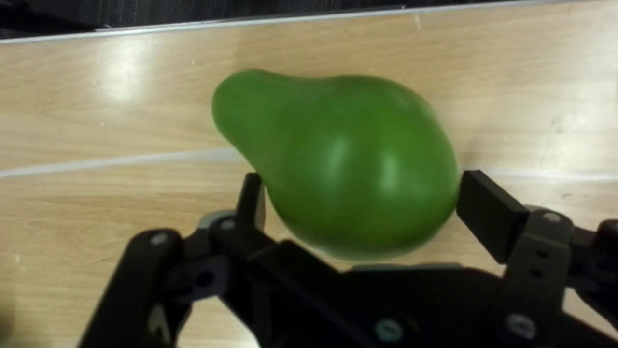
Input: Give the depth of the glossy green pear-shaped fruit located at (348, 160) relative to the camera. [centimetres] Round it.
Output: Estimated at 12 centimetres.
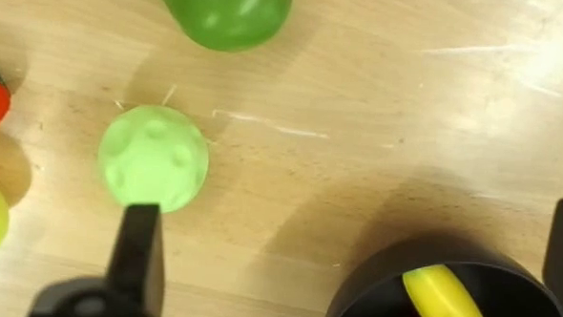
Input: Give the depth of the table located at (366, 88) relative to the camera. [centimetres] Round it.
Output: Estimated at 44 centimetres.
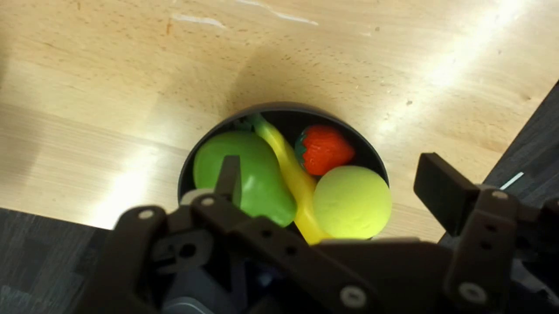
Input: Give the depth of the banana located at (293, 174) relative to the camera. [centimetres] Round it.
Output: Estimated at 29 centimetres.
